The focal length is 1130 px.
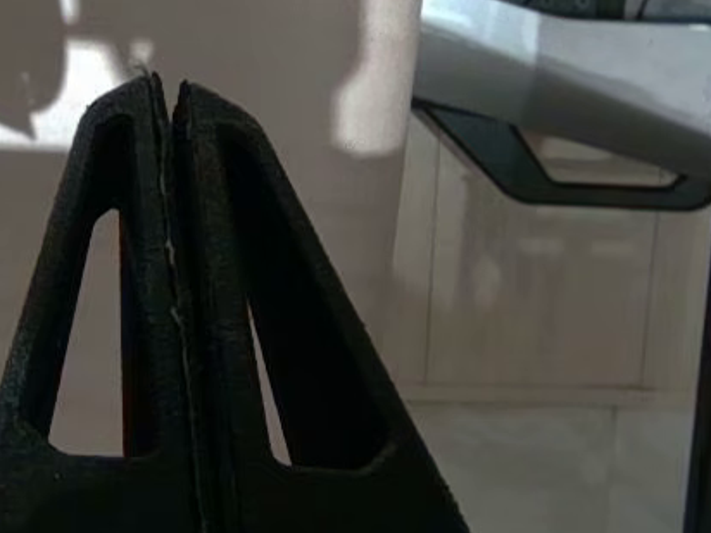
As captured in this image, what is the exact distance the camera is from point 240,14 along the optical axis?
0.266 meters

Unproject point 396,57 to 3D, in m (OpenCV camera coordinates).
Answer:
(0.009, -0.052, 0.287)

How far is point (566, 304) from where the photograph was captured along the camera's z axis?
114.9 cm

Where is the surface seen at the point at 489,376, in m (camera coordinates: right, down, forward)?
(0.119, 0.104, 1.163)

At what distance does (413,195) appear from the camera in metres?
1.082

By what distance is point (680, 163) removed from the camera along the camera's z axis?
863 mm

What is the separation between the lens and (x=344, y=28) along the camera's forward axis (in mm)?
273

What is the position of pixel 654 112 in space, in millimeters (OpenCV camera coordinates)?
(197, -108, 833)

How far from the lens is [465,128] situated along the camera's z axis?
0.845 metres

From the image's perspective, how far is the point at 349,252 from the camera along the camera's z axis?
0.968 feet

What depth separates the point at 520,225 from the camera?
1110 mm

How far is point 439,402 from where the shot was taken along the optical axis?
116.4 cm
